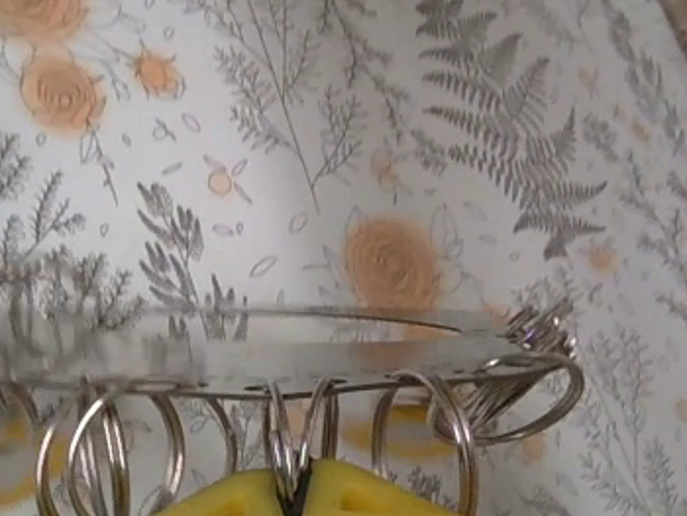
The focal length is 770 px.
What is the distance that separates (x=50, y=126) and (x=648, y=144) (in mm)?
322

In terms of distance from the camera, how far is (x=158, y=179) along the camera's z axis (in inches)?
10.60

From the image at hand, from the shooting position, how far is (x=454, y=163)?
34.9cm

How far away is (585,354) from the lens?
1.147 ft

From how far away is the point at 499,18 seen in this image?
1.321 feet

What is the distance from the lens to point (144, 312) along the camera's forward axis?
0.822ft

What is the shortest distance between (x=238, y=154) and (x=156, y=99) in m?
0.037

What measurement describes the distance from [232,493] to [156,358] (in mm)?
171

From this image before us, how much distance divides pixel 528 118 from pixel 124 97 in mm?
207

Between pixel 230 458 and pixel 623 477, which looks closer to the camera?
pixel 230 458

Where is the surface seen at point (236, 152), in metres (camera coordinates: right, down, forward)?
(-0.041, -0.041, 0.290)

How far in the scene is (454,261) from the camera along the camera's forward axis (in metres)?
0.329

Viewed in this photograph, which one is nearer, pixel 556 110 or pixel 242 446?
pixel 242 446

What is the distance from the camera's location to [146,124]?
0.274 meters

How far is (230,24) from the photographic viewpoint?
310 mm

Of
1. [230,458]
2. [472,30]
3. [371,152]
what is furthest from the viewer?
[472,30]

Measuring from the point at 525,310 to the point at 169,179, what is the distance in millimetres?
156

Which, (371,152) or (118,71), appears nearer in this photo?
(118,71)

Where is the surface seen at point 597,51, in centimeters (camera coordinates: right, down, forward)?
(14.3, -11.7, 43.9)

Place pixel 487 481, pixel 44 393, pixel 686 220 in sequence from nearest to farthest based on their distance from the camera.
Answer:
1. pixel 44 393
2. pixel 487 481
3. pixel 686 220

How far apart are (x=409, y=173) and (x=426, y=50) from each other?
0.072 meters

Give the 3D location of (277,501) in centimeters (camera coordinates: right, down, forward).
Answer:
(-0.7, 2.6, 8.2)

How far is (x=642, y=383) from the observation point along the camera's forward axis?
363 millimetres
